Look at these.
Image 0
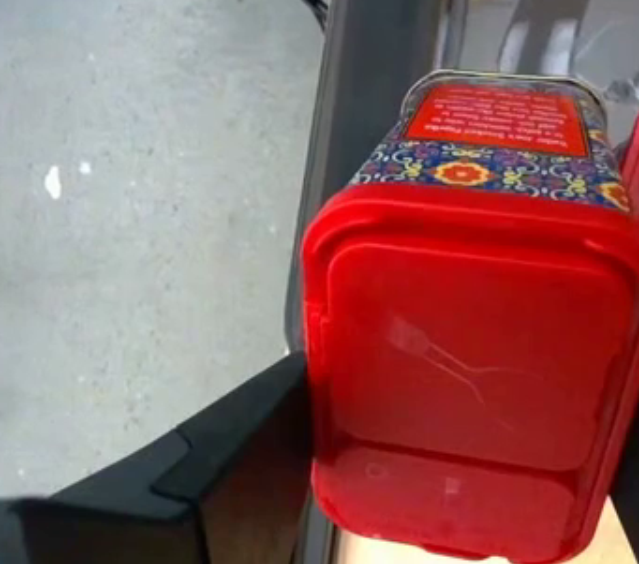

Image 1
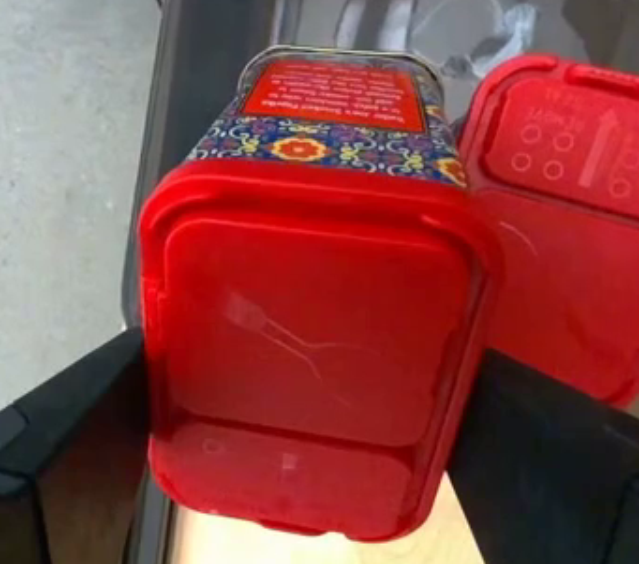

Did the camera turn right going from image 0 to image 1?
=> Yes.
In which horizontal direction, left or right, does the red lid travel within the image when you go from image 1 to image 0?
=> Right.
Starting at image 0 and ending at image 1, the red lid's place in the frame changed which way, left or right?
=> Left.
